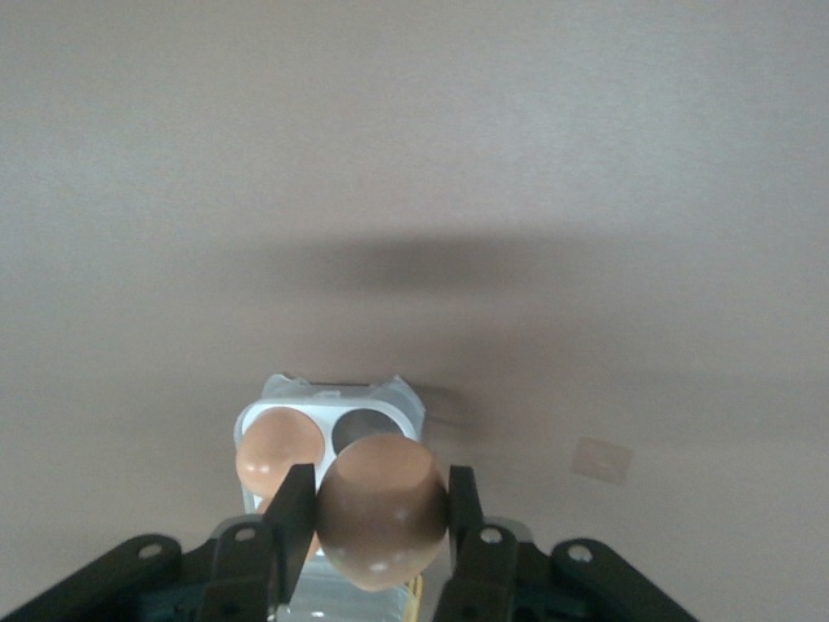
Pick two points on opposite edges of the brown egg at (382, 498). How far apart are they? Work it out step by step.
True size ≈ 4.4 cm
Endpoints: (382, 434), (382, 588)
Size in pixels = 588 - 434 = 154 px
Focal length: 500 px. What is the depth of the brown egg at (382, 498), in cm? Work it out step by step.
Depth = focal length * true size / size in pixels = 500 * 4.4 / 154 = 14.3 cm
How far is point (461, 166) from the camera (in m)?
0.25
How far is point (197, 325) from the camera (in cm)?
30.3
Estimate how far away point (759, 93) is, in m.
0.22
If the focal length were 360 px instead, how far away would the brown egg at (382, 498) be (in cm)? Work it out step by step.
Depth = focal length * true size / size in pixels = 360 * 4.4 / 154 = 10.3 cm
